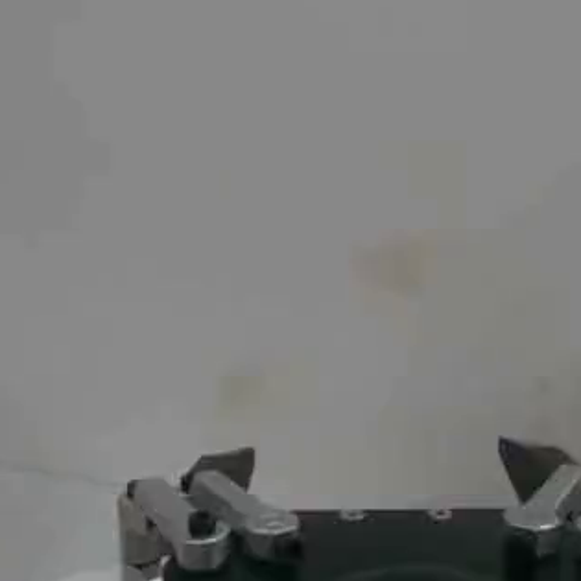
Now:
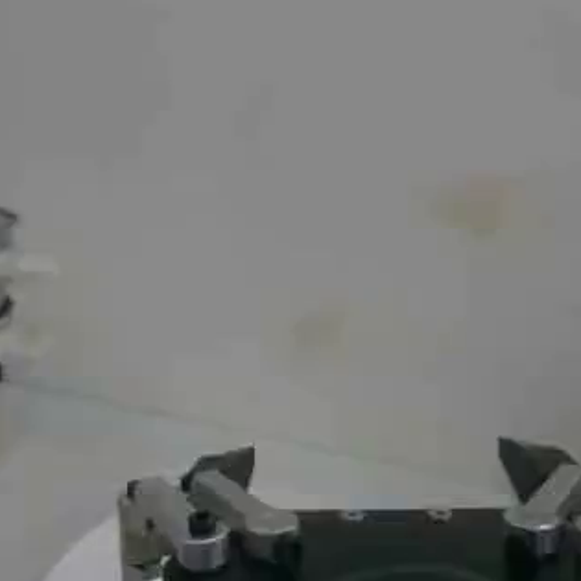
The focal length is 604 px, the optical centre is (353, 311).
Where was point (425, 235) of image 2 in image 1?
[348, 293]
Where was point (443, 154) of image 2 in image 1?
[365, 215]
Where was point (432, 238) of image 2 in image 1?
[355, 297]
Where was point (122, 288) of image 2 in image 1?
[38, 348]
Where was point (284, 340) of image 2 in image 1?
[208, 399]
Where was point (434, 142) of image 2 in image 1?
[356, 204]
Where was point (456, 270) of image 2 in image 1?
[379, 327]
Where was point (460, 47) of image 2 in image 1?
[379, 113]
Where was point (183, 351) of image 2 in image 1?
[102, 412]
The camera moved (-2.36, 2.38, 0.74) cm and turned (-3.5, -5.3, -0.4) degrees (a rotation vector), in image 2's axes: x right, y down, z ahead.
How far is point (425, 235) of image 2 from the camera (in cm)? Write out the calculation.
In image 1: (348, 293)
Lens distortion: small
Without the rotation = (348, 293) rotated by (3.5, 5.3, 0.4) degrees = (404, 256)
Disparity in x = 404 - 425 = -21 px
Pixels from centre = 404 - 353 = 51 px
Depth = (focal length * move right - pixels from centre * move ahead) / disparity = (604 * (-2.36) - 51 * 0.74) / (-21) = (-1425.44 - 37.74) / (-21) = -1463.18 / (-21) = 69.7 cm
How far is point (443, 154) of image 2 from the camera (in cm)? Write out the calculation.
In image 1: (365, 215)
Lens distortion: small
Without the rotation = (365, 215) rotated by (3.5, 5.3, 0.4) degrees = (422, 176)
Disparity in y = 176 - 154 = 22 px
Pixels from centre = 176 - 311 = -135 px
Depth = (focal length * move down - pixels from centre * move ahead) / disparity = (604 * 2.38 - (-135) * 0.74) / 22 = (1437.52 - (-99.9)) / 22 = 1537.42 / 22 = 69.9 cm
